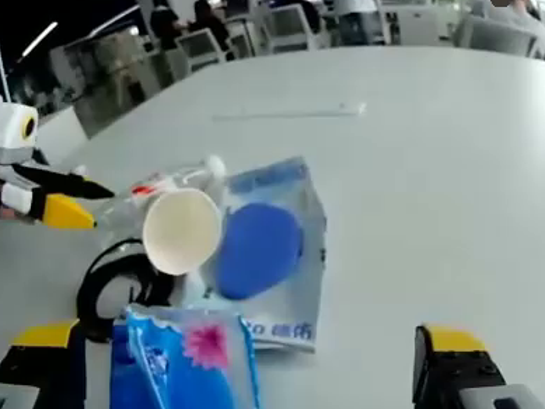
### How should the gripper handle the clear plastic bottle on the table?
It should grasp the bottle gently around its body so that the thin plastic is not crushed.

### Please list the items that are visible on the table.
The table holds a cup, a clear plastic bottle, a black ring-shaped coil, a blue rounded object, a blue and white box or packet, a blue package with a pink flower, and a thin, clear, stick-like item.

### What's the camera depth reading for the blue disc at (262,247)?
Roughly 26.6 cm.

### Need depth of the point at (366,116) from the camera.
Roughly 45.2 cm.

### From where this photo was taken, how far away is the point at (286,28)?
Roughly 241.4 cm.

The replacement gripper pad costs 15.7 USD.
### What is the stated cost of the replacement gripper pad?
15.7 USD

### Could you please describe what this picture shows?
The picture shows a cluster of everyday items on a pale table, with black and yellow gripper parts at the edges and people and chairs in the background.

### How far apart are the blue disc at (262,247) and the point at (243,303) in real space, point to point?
Roughly 5.8 cm.

